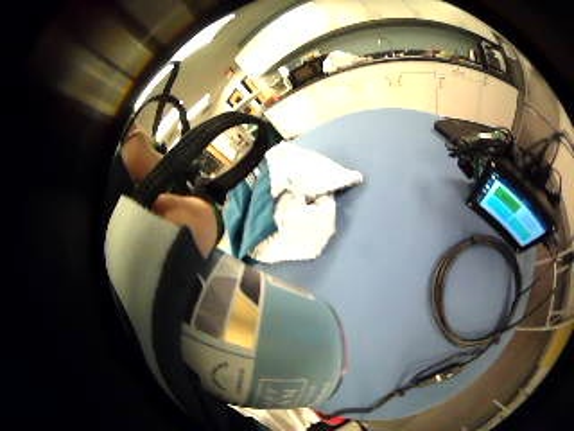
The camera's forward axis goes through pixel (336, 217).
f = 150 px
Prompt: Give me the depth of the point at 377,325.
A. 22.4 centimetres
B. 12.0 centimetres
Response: B

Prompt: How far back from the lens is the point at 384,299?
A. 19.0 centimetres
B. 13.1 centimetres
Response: B

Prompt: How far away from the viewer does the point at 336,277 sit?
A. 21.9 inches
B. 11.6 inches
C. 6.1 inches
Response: C

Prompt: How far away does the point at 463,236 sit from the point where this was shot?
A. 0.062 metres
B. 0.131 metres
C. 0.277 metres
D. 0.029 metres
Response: B

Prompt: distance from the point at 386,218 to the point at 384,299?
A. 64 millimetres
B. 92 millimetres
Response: B

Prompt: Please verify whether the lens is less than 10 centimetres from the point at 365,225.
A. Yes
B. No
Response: B

